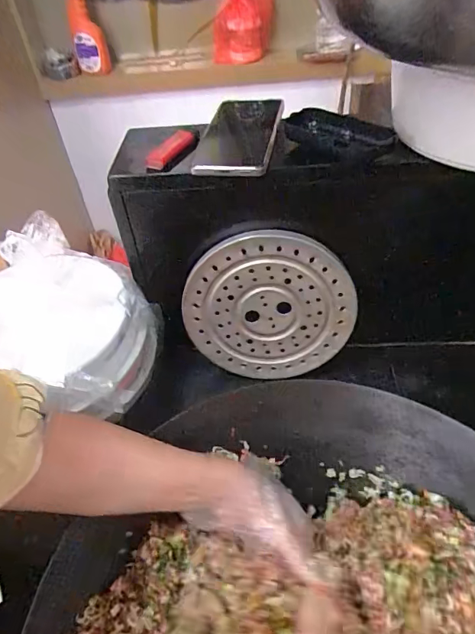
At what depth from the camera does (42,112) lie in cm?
142.7

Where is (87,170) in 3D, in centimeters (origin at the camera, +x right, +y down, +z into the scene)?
(-56.6, -55.0, 159.6)

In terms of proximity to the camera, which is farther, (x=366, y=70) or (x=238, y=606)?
(x=366, y=70)

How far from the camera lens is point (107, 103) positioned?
1.410m

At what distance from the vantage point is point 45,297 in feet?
1.594

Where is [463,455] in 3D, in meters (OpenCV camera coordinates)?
(0.257, 0.157, 0.520)

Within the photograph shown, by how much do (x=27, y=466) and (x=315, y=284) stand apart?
0.342 metres

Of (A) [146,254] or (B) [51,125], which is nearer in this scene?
(A) [146,254]

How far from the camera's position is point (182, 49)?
142.7 centimetres

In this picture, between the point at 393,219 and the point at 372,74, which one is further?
the point at 372,74

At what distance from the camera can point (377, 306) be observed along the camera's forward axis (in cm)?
58.4

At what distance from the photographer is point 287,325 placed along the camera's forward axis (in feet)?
1.801

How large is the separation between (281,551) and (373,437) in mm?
204

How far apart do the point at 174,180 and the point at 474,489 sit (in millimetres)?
476

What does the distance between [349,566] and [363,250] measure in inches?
13.20

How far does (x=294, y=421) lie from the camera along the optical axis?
1.933ft

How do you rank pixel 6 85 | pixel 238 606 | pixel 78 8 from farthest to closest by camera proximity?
pixel 6 85, pixel 78 8, pixel 238 606

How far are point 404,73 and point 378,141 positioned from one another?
63 millimetres

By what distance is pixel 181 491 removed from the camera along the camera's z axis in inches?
17.19

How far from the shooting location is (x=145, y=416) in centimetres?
58.9

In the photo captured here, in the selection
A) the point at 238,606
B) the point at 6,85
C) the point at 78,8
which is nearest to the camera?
the point at 238,606

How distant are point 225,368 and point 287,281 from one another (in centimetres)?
15.1

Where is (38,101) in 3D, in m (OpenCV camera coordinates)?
(-0.667, -0.722, 1.399)
